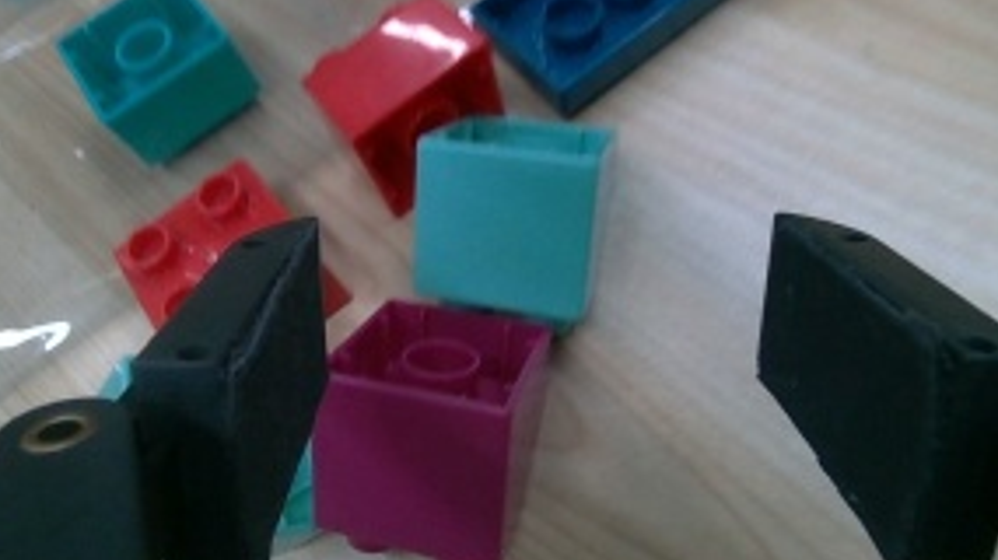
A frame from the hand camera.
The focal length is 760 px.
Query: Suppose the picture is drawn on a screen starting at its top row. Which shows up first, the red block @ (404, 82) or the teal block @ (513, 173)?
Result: The red block
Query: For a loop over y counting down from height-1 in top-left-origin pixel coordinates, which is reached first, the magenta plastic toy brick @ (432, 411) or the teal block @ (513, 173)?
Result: The magenta plastic toy brick
